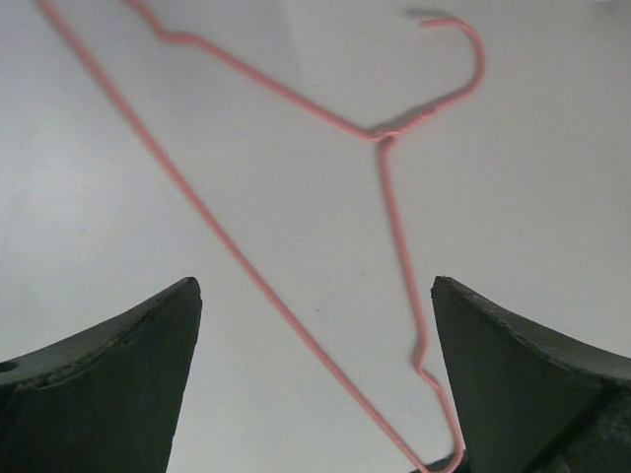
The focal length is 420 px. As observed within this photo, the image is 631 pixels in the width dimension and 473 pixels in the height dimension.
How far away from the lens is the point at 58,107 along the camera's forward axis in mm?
249

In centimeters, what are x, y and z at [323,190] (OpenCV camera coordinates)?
(0.5, -3.0, 27.4)

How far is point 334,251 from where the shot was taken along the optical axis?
0.899ft

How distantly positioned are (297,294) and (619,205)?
0.25m

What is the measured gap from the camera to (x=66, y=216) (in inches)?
9.73

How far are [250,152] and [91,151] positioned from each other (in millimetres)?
93

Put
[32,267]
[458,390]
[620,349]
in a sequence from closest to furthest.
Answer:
[458,390]
[32,267]
[620,349]

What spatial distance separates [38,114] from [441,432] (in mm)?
321

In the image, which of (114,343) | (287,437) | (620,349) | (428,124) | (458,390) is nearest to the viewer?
(114,343)

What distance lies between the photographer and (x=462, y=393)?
0.12 metres

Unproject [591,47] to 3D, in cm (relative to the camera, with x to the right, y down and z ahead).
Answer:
(20.8, -14.3, 31.4)

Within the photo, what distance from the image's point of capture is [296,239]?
0.886 feet

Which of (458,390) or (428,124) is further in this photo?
(428,124)

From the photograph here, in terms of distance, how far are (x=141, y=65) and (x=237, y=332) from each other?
0.568 feet

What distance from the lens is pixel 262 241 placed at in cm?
26.6

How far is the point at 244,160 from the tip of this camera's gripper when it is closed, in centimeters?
14.2

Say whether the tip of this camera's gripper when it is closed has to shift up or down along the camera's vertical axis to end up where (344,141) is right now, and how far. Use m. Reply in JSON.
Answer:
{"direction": "up", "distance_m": 0.081}

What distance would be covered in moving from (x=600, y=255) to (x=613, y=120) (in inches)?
4.07

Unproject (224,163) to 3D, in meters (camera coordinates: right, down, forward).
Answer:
(-0.057, -0.046, 0.264)

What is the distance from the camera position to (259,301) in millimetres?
265

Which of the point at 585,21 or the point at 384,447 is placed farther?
the point at 585,21

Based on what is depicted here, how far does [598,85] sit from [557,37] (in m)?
0.05

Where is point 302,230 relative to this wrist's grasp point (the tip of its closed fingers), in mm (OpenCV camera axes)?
(-9, -22, 122)

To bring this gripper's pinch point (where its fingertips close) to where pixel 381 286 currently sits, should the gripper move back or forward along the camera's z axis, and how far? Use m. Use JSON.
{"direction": "forward", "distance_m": 0.129}

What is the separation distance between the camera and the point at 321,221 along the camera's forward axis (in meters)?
0.27

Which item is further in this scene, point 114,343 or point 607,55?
point 607,55

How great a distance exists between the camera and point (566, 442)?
0.07 meters
